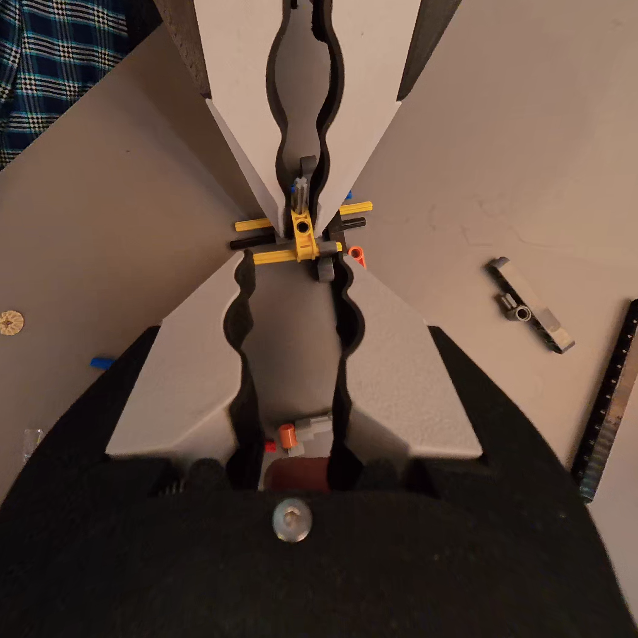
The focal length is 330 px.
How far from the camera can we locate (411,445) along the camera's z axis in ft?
0.222

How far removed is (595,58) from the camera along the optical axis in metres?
0.182

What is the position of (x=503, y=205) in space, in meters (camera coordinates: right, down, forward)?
(0.097, -0.062, 0.180)

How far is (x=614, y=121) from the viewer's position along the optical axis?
183mm

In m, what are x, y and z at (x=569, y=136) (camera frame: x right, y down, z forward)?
(0.134, -0.100, 0.181)

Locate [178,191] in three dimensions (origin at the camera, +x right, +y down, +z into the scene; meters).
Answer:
(-0.076, -0.070, 0.169)

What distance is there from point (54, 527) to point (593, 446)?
0.702ft

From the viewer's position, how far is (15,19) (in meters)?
0.150

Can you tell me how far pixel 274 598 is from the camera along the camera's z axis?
4.5 centimetres

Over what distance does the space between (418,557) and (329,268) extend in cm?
12.8

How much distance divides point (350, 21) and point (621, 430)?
219 millimetres

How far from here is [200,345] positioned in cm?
8.5

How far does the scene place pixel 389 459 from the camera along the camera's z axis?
7.0cm

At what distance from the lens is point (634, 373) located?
0.177 metres

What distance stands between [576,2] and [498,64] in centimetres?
5.8

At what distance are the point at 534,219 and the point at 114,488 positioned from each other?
0.689 ft

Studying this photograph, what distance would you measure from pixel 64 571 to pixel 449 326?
0.170 meters

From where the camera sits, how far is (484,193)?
0.179m
